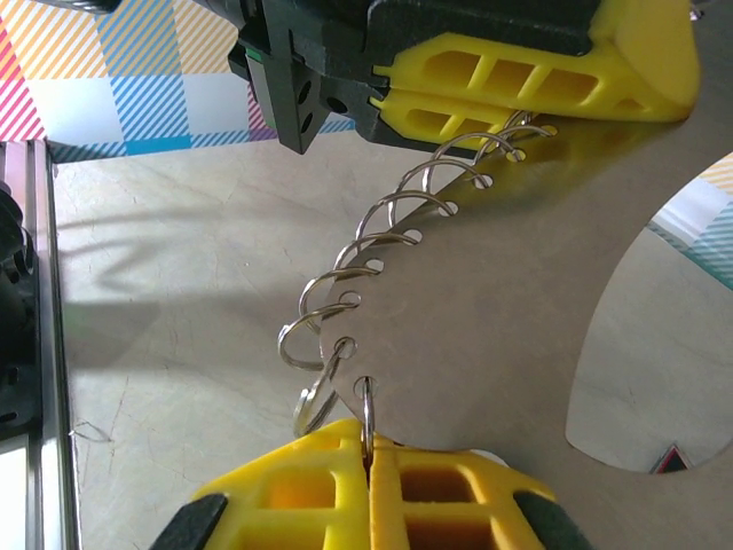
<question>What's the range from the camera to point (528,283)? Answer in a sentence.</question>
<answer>The depth is 9.0 cm.</answer>
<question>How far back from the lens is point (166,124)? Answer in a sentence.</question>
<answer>It's roughly 62.5 cm from the lens.</answer>
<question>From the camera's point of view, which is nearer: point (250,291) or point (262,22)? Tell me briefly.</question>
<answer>Going with point (262,22).</answer>
